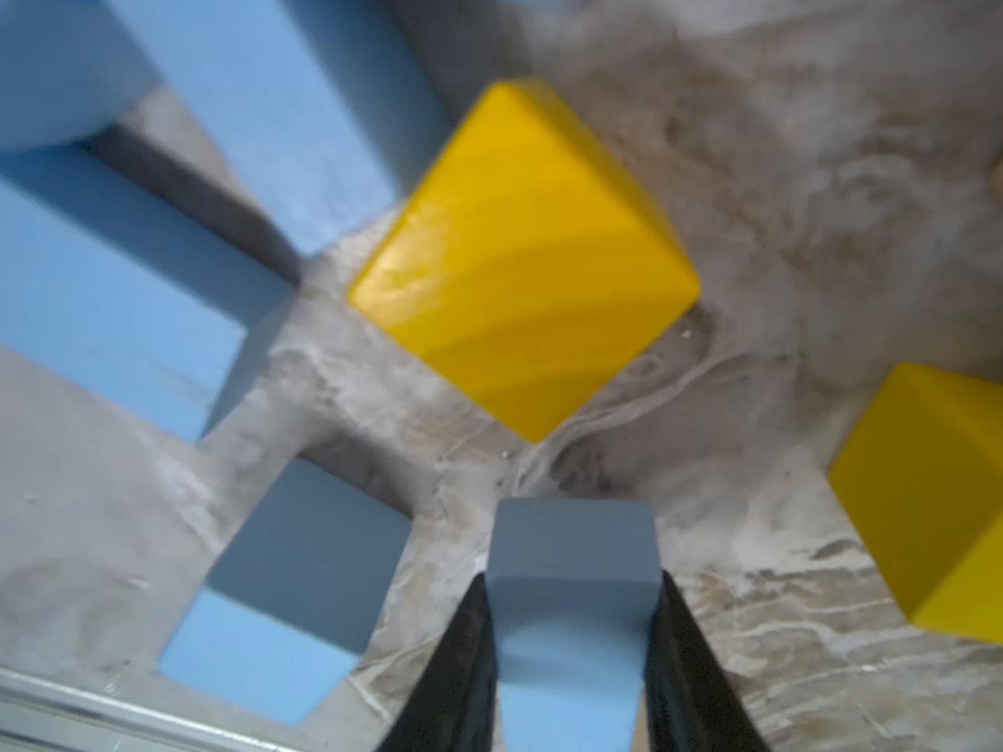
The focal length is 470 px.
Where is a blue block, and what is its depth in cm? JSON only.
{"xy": [54, 254], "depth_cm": 6.8}
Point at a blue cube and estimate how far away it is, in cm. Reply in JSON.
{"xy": [575, 568], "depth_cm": 7.8}
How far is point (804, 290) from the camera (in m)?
0.083
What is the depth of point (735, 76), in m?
0.069
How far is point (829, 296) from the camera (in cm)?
8.3
